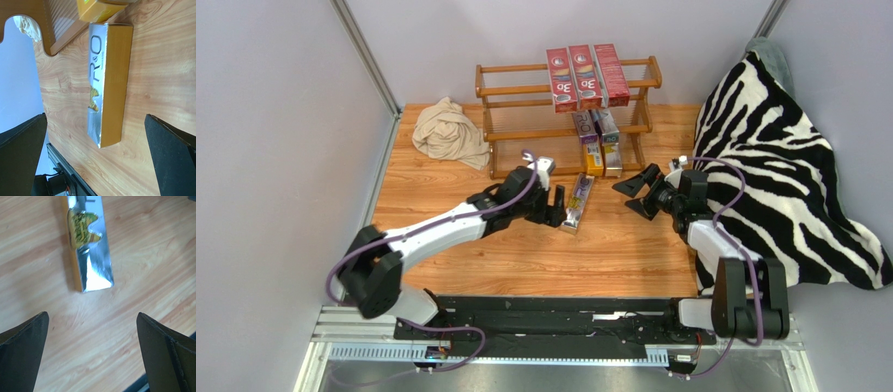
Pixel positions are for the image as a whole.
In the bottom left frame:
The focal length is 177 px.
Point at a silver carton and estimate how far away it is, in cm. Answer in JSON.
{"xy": [91, 248], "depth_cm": 22.6}
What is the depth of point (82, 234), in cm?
22.2
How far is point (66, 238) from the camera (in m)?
0.255
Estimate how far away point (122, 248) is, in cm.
28.7
